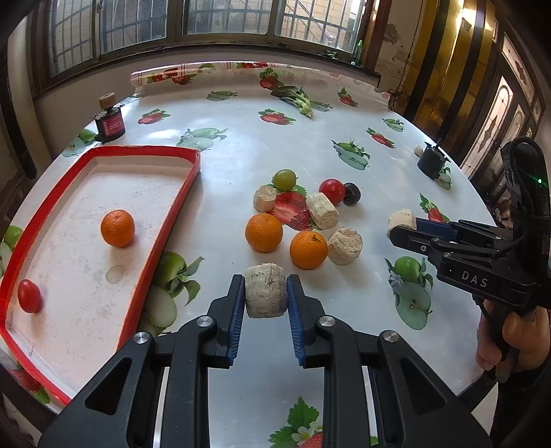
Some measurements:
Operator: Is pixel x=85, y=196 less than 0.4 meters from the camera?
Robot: Yes.
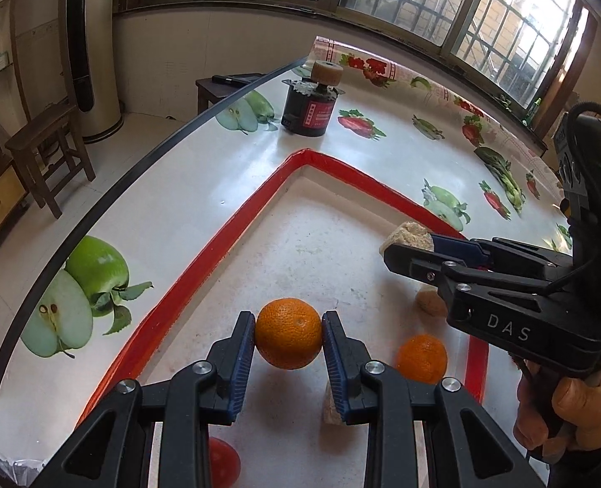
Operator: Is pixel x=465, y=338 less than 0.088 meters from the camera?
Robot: No.
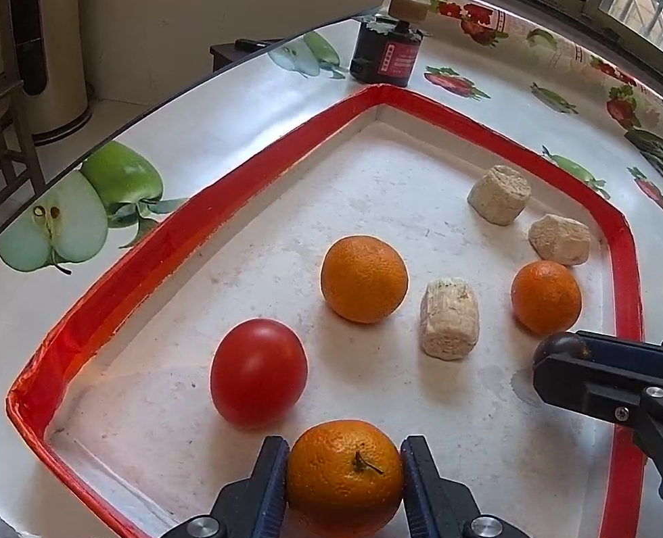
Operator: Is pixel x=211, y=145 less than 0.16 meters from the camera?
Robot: No.
